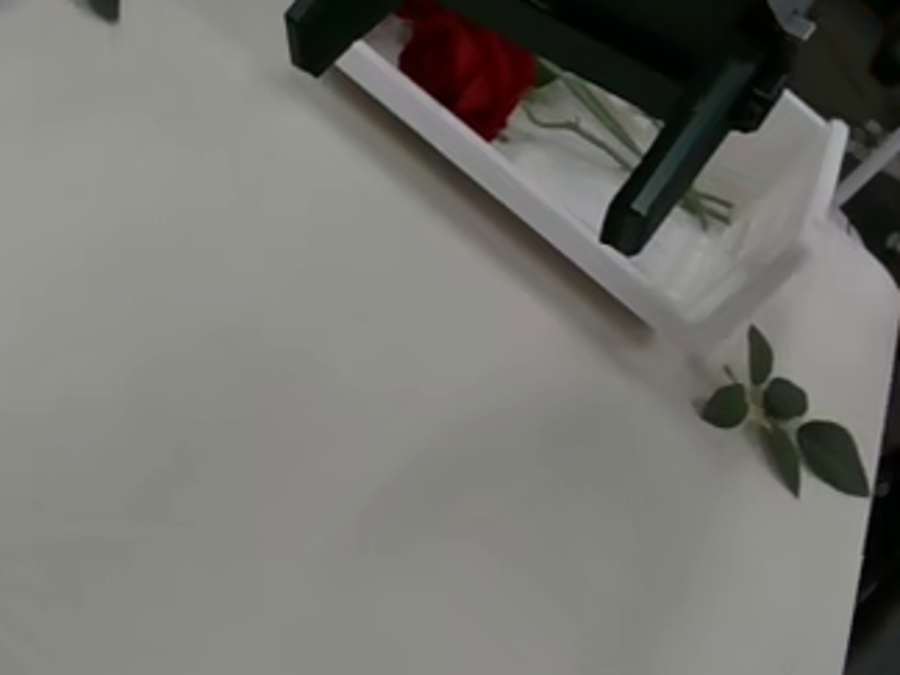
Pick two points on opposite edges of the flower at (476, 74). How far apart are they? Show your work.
Physical span ≈ 8.6 cm
Opposite edges: (413, 31), (518, 103)
Apparent span = √((518 − 413)² + (103 − 31)²) = 127 px
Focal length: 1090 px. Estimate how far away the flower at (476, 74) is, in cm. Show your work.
Depth = focal length × physical span / apparent span = 1090 × 8.6 / 127 = 73.8 cm
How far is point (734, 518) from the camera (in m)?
0.655
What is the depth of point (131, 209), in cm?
55.5
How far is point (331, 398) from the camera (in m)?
0.542
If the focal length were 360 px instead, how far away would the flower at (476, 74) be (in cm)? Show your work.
Depth = focal length × physical span / apparent span = 360 × 8.6 / 127 = 24.4 cm
